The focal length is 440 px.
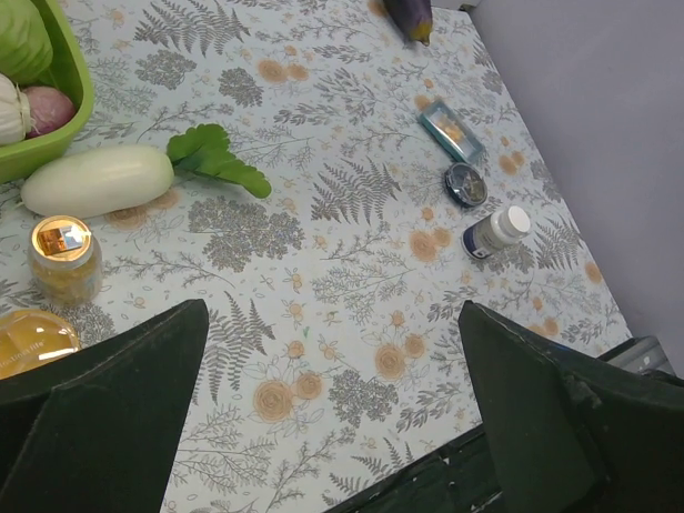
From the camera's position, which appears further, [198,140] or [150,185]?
[198,140]

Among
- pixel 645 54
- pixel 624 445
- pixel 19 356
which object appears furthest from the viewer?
pixel 645 54

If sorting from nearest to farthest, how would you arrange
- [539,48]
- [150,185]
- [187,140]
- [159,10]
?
[150,185] → [187,140] → [159,10] → [539,48]

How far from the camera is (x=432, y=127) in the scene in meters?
0.682

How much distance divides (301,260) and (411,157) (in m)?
0.262

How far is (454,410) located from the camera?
518 millimetres

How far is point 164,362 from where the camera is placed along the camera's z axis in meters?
0.115

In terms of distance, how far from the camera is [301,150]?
561 millimetres

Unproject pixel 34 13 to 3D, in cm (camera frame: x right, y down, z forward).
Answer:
(-25.2, -19.9, 35.2)

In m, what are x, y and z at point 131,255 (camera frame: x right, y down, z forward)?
(-0.203, -0.001, 0.416)

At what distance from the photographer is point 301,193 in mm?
535

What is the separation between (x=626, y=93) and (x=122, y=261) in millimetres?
798

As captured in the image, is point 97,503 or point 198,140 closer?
point 97,503

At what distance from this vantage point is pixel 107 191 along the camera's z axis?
1.267 ft

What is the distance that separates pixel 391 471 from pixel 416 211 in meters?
0.335

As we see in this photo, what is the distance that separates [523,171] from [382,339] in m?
0.453

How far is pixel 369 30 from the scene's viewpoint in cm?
72.4

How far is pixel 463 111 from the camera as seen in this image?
2.487 feet

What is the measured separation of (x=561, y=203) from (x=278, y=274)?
1.883 ft

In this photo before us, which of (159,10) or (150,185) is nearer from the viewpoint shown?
(150,185)

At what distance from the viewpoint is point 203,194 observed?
18.73 inches

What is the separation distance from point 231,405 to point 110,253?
0.184 meters

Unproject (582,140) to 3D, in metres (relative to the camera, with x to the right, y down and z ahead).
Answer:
(0.437, -0.211, 0.791)
